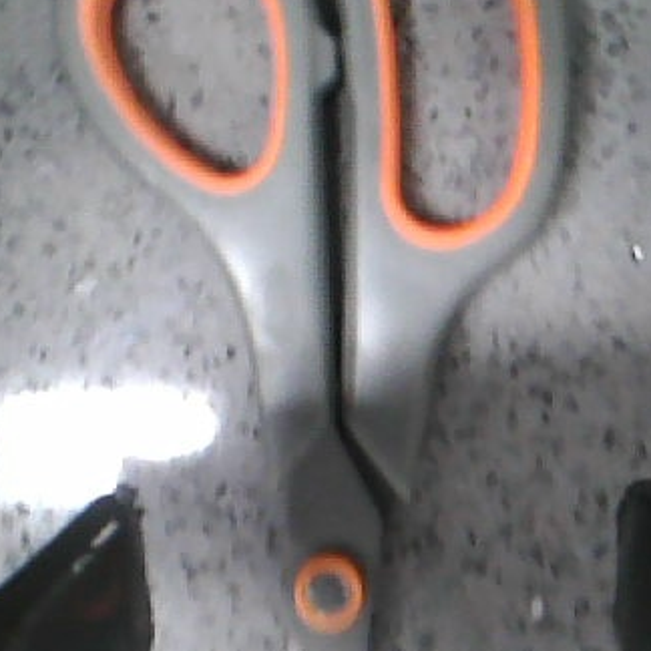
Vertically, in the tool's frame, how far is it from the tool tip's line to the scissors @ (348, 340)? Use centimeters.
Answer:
up 1 cm
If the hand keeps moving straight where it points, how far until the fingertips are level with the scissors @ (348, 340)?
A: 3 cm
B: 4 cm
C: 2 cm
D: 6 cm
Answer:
B
